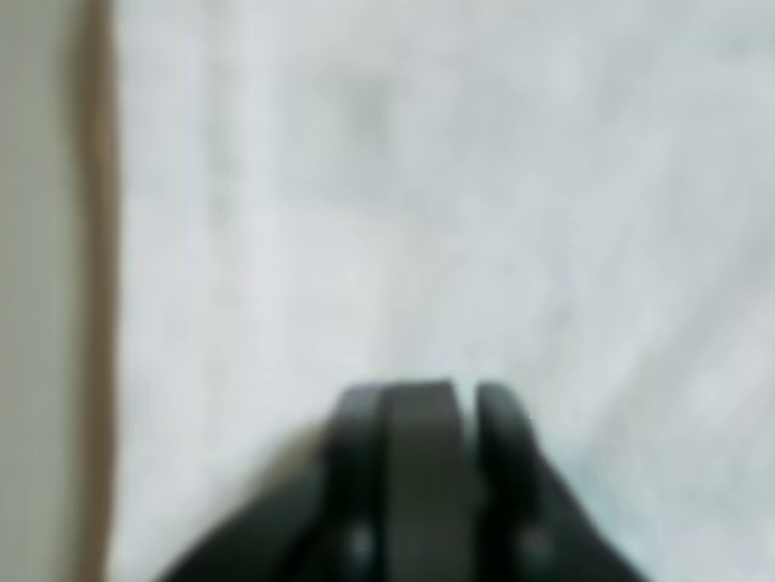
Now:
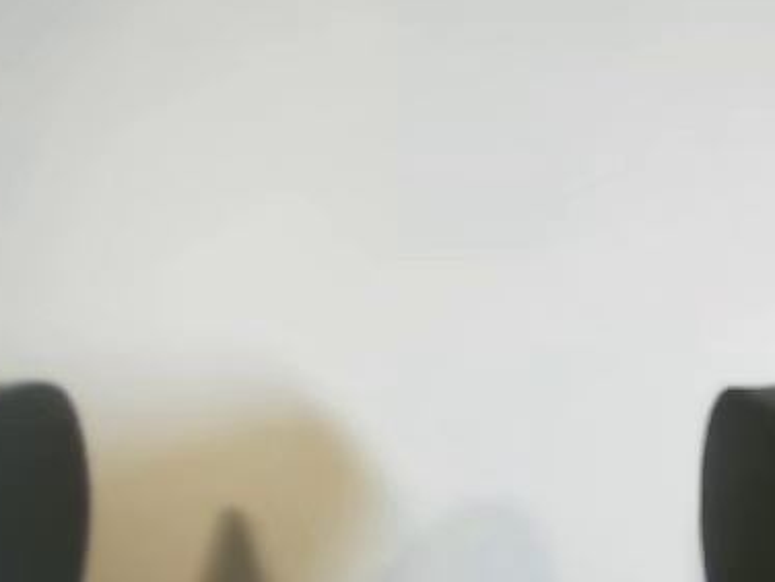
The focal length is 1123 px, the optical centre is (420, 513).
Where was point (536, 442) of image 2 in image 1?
out of view
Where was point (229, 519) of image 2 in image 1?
out of view
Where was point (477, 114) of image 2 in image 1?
out of view
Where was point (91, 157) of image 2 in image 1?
out of view
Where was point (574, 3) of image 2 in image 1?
out of view
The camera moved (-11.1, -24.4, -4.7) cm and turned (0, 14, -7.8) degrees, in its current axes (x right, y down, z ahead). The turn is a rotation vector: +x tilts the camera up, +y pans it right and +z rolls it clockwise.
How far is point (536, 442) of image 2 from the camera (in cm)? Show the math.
Match in image 1: out of view, so can't triangulate
Depth by eye ≈ 18.0 cm
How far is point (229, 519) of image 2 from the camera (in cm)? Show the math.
Match in image 1: out of view, so can't triangulate
Depth by eye ≈ 18.0 cm
